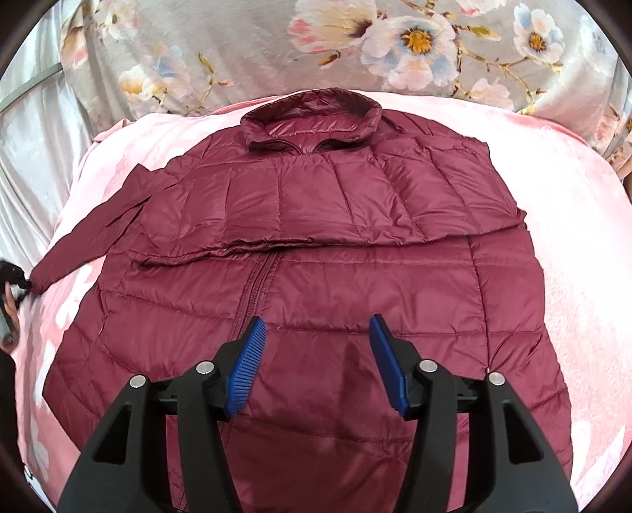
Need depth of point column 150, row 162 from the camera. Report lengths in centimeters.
about 41.2 cm
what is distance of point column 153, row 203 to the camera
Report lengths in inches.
about 11.7 in
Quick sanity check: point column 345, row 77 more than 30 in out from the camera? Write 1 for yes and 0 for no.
0
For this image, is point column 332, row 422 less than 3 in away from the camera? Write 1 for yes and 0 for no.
0
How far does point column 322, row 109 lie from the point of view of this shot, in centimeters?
about 37.1 cm
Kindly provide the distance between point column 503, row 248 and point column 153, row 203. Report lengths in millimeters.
about 441 mm
